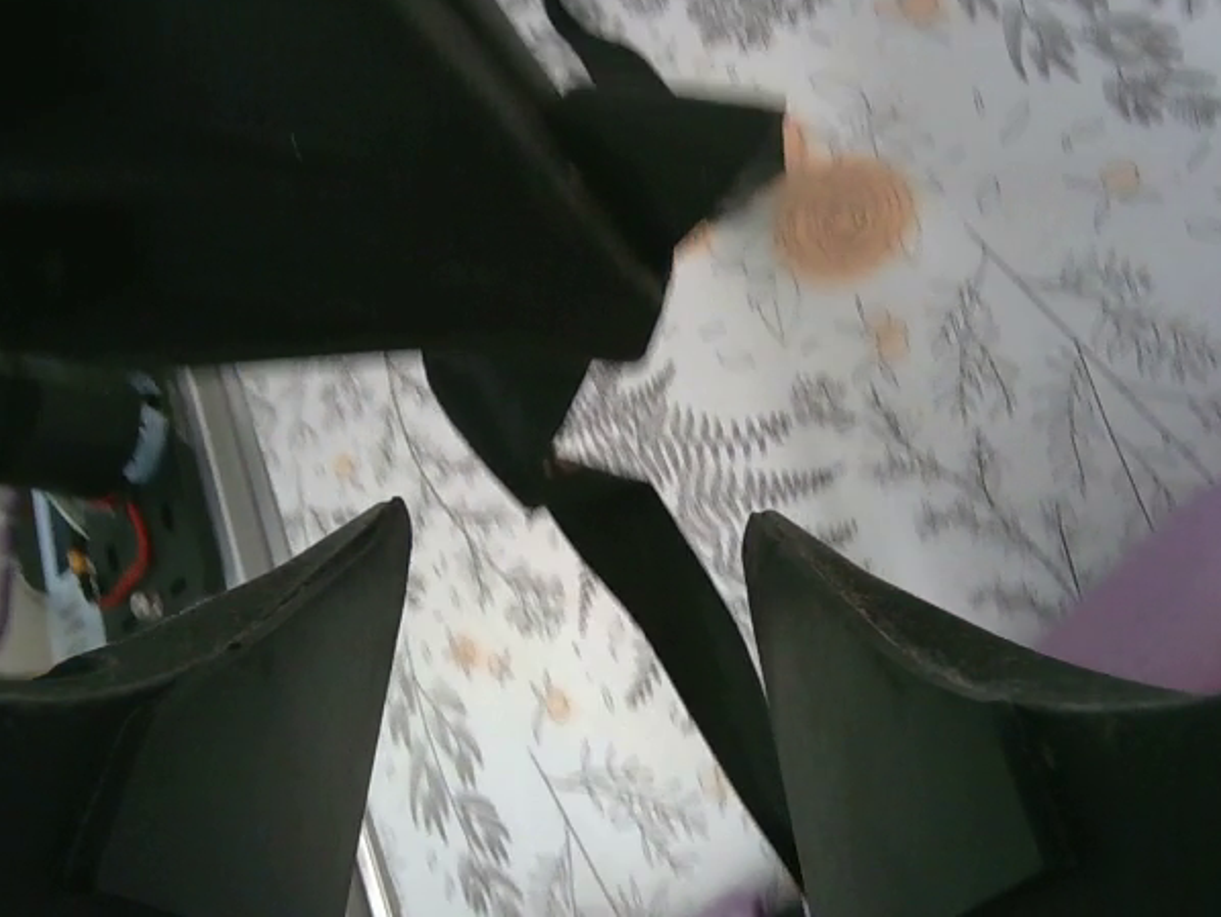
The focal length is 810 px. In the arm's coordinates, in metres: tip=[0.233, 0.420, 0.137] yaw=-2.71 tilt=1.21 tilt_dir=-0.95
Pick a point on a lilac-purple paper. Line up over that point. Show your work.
Lilac-purple paper: at (1154, 625)
Spot straight below the gripper: (753, 586)
Offset right in the picture ≈ 0.097 m
Offset up in the picture ≈ -0.016 m
Picture right, in the arm's axes = (cos(yaw), sin(yaw)) = (cos(-2.71), sin(-2.71)) = (-0.908, -0.418)
Picture up, in the arm's axes = (-sin(yaw), cos(yaw)) = (0.418, -0.908)
Move = offset right × picture right + offset up × picture up = 0.097 × (-0.908, -0.418) + (-0.016) × (0.418, -0.908) = (-0.095, -0.026) m
Goal = tip + move = (0.233, 0.420) + (-0.095, -0.026) = (0.138, 0.394) m
Distance to move = √((-0.095)² + (-0.026)²) = 0.098 m
Lined up before moving (within 0.02 m)? 0.098 ≥ 0.02, so no
